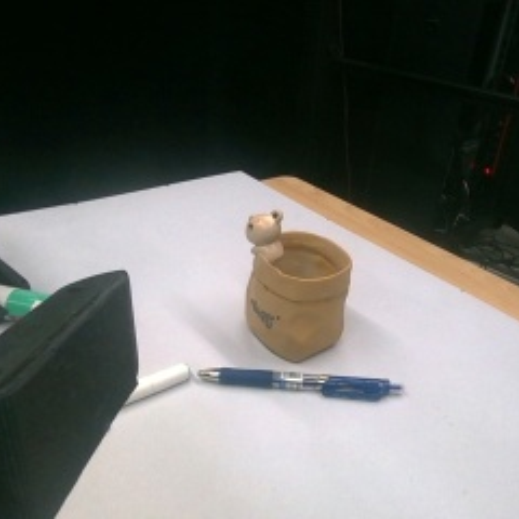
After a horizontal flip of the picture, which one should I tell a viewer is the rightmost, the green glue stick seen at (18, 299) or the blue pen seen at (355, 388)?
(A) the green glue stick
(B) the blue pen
A
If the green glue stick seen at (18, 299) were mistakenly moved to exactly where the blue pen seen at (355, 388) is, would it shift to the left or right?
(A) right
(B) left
A
